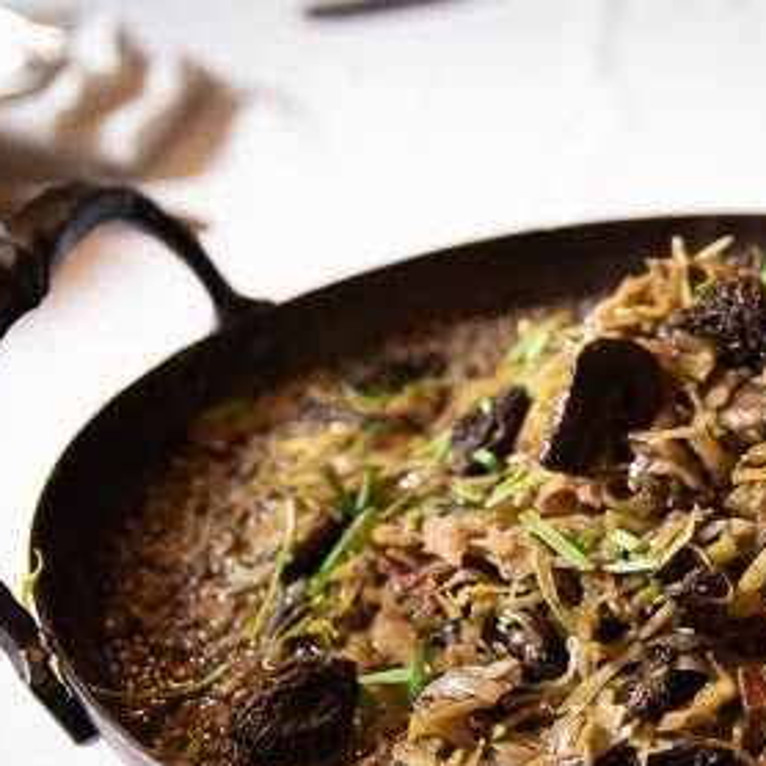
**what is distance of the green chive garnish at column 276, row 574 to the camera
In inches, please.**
22 in.

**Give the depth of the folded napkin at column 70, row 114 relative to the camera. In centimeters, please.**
Maybe 82 cm.

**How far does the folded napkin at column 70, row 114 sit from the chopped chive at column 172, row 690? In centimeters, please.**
About 37 cm, straight-line.

